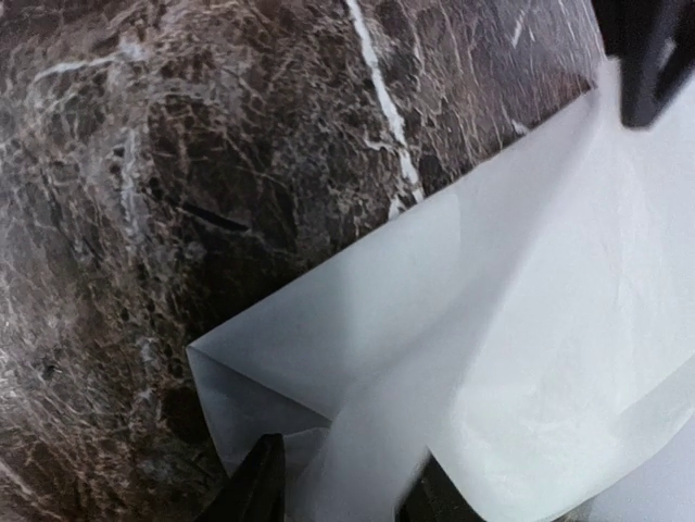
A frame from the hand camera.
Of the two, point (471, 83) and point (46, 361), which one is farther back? point (471, 83)
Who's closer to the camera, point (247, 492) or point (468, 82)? point (247, 492)
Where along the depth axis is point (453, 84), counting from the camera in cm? 13.7 centimeters
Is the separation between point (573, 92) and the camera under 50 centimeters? yes
